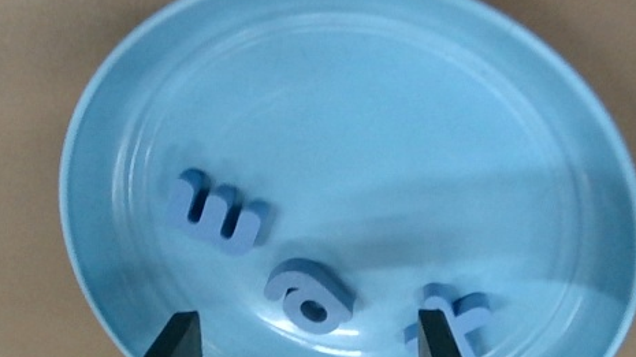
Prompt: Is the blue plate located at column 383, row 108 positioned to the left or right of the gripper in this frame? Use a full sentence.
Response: For alignment with the blue plate located at column 383, row 108, the direction of travel is right.

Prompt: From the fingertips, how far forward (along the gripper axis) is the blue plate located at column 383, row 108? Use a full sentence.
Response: The axial distance from the jaws to the blue plate located at column 383, row 108 is 2.0 centimeters.

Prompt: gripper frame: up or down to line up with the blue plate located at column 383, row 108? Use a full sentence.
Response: To aim directly at the blue plate located at column 383, row 108, the end effector must shift, in its own frame, up.

